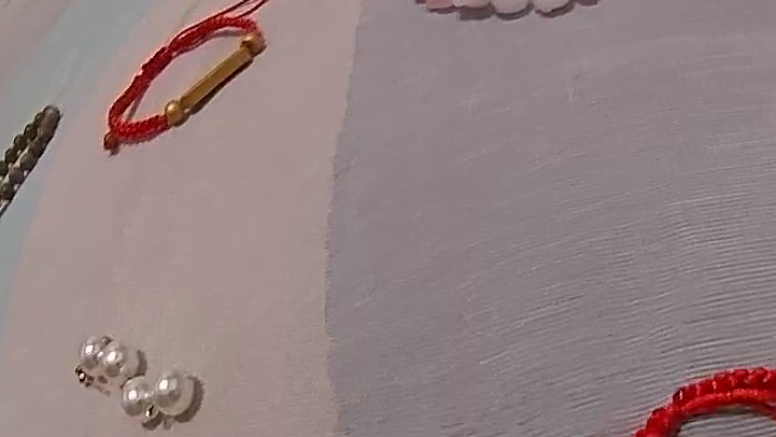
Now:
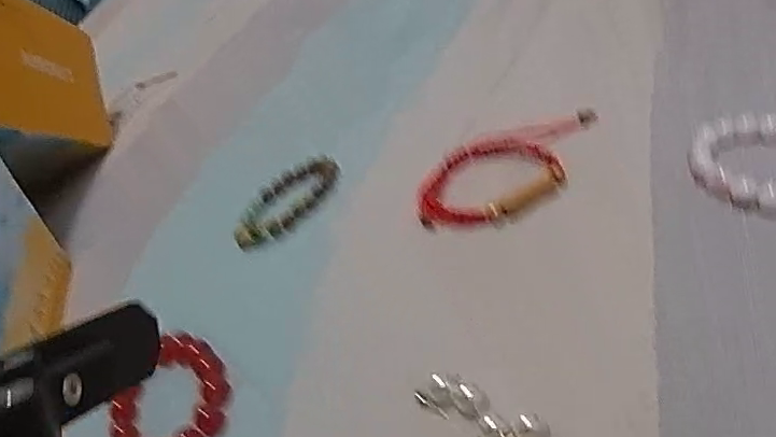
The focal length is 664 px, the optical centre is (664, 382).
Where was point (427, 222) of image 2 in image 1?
[112, 145]
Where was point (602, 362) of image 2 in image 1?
[264, 274]
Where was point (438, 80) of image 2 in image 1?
out of view
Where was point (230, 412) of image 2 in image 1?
out of view
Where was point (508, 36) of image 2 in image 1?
out of view
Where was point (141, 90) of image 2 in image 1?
out of view
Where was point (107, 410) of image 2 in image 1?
out of view
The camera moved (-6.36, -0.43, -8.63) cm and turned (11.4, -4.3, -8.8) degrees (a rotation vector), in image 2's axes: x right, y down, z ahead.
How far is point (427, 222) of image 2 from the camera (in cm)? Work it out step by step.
In image 1: (112, 145)
Lens distortion: too large to triangulate
Depth by eye ≈ 28.5 cm
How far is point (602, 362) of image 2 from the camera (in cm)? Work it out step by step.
In image 1: (264, 274)
Lens distortion: too large to triangulate
Depth by eye ≈ 24.0 cm
